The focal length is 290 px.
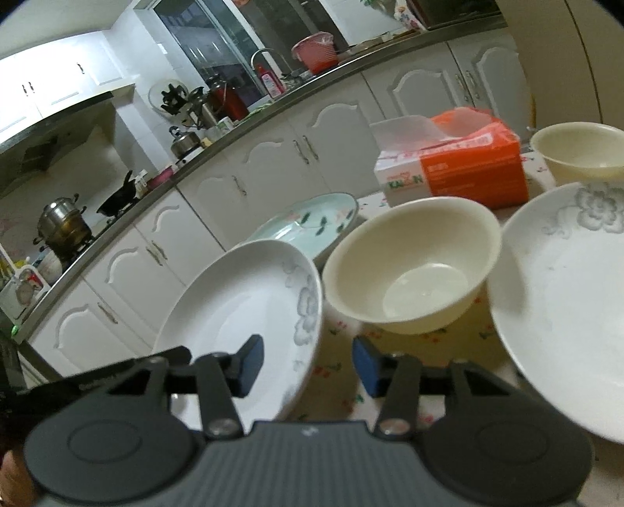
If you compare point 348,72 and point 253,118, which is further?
point 253,118

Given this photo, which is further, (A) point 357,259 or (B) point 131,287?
(B) point 131,287

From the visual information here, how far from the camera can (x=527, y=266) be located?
146 millimetres

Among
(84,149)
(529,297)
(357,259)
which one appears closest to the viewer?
(529,297)

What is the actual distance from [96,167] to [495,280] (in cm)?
214.4

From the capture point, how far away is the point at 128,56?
131.0 cm

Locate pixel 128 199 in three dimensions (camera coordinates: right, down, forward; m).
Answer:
(-1.028, -0.420, 1.367)

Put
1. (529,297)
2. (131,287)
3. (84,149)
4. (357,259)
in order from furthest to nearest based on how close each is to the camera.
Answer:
1. (84,149)
2. (131,287)
3. (357,259)
4. (529,297)

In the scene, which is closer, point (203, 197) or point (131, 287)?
point (131, 287)

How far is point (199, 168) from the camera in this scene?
1378 mm

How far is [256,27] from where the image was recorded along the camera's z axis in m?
1.313

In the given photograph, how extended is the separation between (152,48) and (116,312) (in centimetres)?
175.3

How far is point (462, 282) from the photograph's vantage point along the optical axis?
0.551ft

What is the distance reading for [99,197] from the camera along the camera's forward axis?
4.803 ft

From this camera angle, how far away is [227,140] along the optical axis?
1.235 metres

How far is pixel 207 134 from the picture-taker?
1.407 m

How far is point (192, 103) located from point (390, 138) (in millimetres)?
1747

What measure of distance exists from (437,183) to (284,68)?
174.4 centimetres

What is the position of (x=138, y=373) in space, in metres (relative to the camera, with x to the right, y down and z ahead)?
(-0.053, 0.030, 0.075)

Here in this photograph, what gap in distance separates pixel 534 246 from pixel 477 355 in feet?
0.296

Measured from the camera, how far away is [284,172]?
130.5 cm

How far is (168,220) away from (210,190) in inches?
10.86

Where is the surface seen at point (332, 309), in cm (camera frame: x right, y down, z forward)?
(1.5, 2.6, 21.3)
